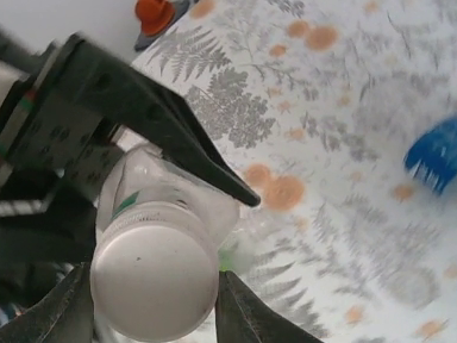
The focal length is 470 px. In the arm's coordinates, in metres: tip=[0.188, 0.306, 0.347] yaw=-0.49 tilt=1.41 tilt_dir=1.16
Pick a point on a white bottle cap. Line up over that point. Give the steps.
White bottle cap: at (152, 282)
Spot straight below the gripper: (157, 277)
Offset right in the image ~ 0.003 m
Offset up in the image ~ -0.006 m
Image right, in the arm's axes = (cos(yaw), sin(yaw)) = (cos(-0.49), sin(-0.49)) = (0.882, -0.471)
Image up, in the arm's axes = (-sin(yaw), cos(yaw)) = (0.471, 0.882)
Move = offset right * image right + offset up * image up = 0.003 * (0.882, -0.471) + (-0.006) * (0.471, 0.882) = (0.000, -0.007) m
Target = tip + move = (0.188, 0.306) + (0.000, -0.007) = (0.188, 0.299) m
Length of the move = sqrt(0.000**2 + (-0.007)**2) = 0.007 m
Lined up before moving (within 0.02 m)? 0.007 < 0.02, so yes
